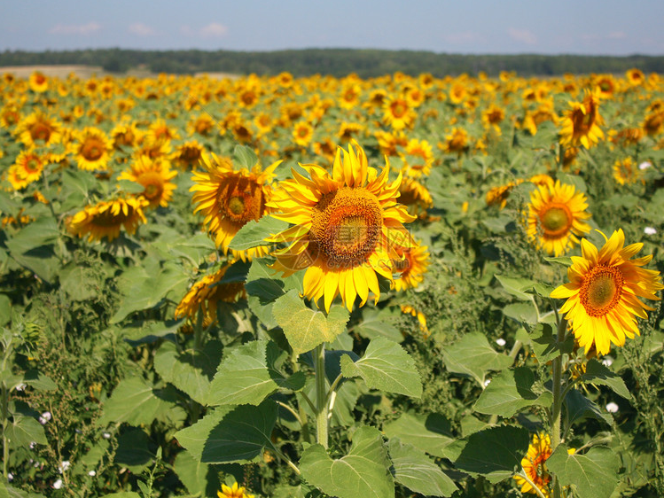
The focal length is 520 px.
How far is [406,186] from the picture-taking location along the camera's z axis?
405 centimetres

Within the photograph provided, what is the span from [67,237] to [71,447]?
4.79ft

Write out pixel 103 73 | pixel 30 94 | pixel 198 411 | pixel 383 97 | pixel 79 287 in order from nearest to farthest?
pixel 198 411
pixel 79 287
pixel 383 97
pixel 30 94
pixel 103 73

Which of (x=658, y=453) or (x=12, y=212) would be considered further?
(x=12, y=212)

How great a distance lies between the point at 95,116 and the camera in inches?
429

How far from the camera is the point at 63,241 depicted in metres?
3.60

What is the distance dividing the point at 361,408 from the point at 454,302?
33.5 inches

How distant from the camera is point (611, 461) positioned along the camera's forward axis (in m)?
1.73

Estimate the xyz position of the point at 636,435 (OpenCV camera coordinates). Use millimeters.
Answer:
(1480, 908, 2507)

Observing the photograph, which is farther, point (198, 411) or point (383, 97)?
point (383, 97)

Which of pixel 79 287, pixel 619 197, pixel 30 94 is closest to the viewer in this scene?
pixel 79 287

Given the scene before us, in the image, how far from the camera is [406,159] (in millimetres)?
4518

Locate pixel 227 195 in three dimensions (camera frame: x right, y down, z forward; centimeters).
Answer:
(-46, -24, 232)

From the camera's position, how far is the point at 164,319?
2996 millimetres

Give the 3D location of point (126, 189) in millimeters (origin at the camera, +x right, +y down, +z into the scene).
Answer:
(-1239, -361, 3172)

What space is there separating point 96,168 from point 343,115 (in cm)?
547

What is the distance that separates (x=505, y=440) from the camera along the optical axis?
1.95m

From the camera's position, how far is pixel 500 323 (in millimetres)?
2959

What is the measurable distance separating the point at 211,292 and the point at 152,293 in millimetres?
288

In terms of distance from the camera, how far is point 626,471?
2.30m

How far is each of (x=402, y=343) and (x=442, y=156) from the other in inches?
160

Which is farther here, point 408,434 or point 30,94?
point 30,94

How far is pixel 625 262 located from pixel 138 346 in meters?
2.62
